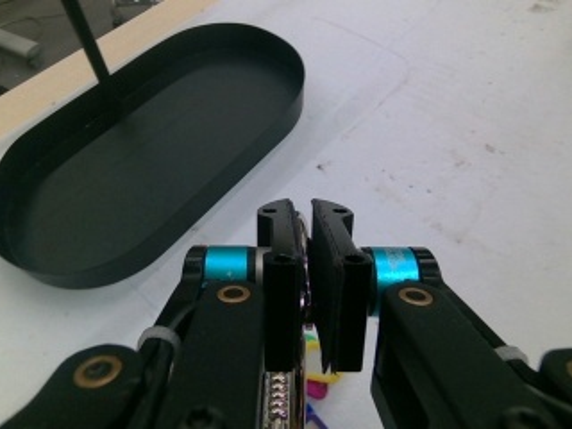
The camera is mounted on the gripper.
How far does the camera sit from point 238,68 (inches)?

Around 15.2 inches.

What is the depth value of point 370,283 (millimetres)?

Approximately 83 millimetres.

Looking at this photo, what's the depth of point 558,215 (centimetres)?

Depth: 30.5 centimetres.

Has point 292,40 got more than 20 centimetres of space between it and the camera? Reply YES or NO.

YES.

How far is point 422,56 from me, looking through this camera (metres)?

0.400 metres or so.

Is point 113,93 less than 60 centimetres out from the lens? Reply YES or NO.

YES.

